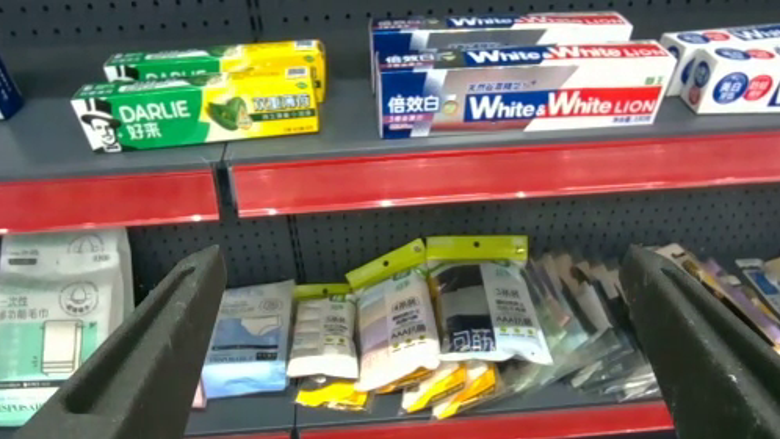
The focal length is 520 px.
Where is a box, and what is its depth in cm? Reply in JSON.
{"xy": [558, 87], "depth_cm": 39.9}
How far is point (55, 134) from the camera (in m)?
0.454
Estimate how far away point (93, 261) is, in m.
0.752
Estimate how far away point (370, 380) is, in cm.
70.9
